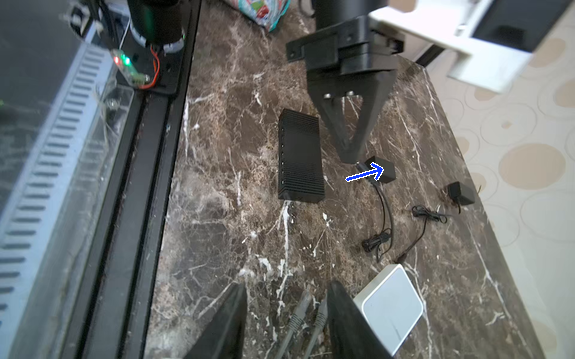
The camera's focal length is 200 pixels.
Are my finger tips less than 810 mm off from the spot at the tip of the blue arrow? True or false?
True
